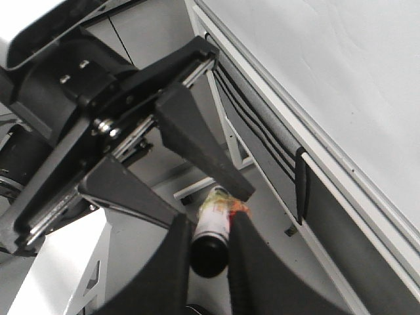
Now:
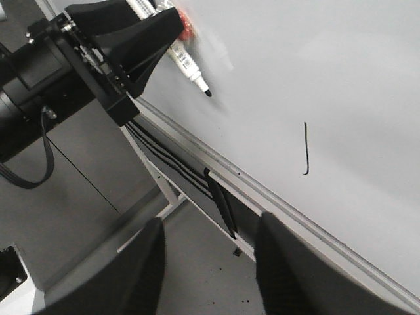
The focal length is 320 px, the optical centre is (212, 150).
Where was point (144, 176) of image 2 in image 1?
[215, 130]
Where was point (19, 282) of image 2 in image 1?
[92, 209]
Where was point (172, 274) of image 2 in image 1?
hidden
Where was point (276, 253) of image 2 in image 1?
on the gripper
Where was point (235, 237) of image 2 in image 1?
[301, 224]
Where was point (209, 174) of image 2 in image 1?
[302, 155]
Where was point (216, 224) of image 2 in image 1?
[282, 201]
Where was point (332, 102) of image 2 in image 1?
out of view
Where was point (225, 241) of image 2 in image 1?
[279, 217]
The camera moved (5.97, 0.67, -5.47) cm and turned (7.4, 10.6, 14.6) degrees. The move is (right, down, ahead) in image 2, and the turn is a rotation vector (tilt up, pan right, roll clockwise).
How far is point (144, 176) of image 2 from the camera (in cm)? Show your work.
Match in image 1: (215, 130)
Lens distortion: small
Without the rotation = (215, 130) rotated by (-7.4, -10.6, -14.6) degrees = (156, 179)
Shift in x = 156 - 144 = 12 px
Pixels from centre = 156 - 212 = -56 px
Depth = (focal length * move right - pixels from centre * move ahead) / shift = (320 * 5.97 - (-56) * (-5.47)) / 12 = (1910.4 - 306.32) / 12 = 1604.08 / 12 = 133.7 cm
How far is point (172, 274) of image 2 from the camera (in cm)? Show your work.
Match in image 1: hidden, so can't triangulate
Estimated depth ≈ 127.9 cm
